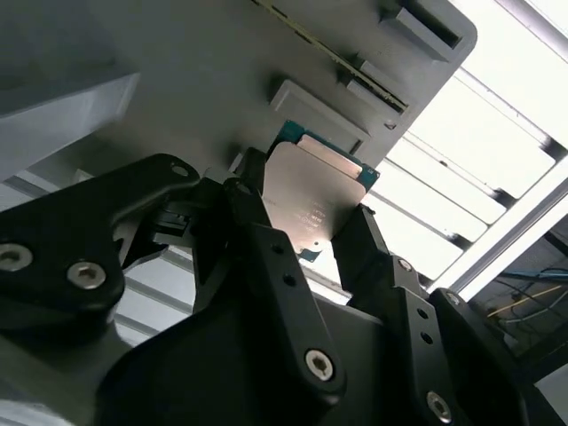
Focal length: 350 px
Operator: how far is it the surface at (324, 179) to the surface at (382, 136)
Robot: Roughly 8.1 cm.
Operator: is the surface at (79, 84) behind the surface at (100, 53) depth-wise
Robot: No.
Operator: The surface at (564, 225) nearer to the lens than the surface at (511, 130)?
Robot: No.
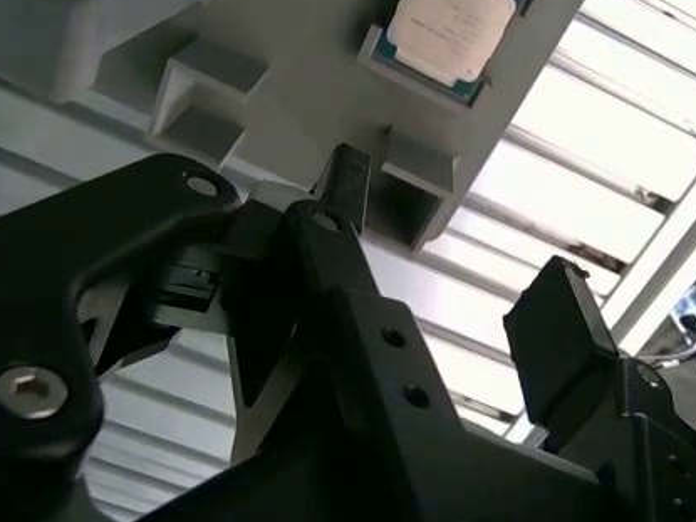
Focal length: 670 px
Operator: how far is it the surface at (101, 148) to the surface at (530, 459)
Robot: Roughly 29.9 cm.
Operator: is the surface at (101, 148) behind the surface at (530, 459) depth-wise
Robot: Yes.
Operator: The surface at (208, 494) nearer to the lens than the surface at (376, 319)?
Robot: Yes.
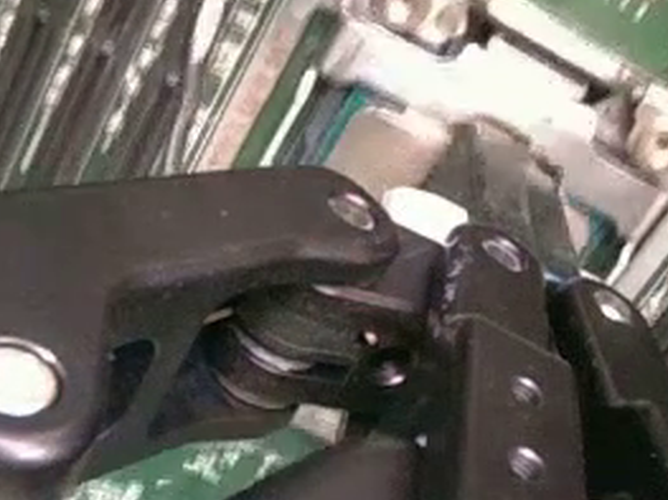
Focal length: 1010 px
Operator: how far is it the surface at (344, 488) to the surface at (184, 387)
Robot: Roughly 3.4 cm.
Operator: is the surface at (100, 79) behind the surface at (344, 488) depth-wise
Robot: Yes.
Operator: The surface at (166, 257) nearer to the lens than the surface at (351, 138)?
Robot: Yes.
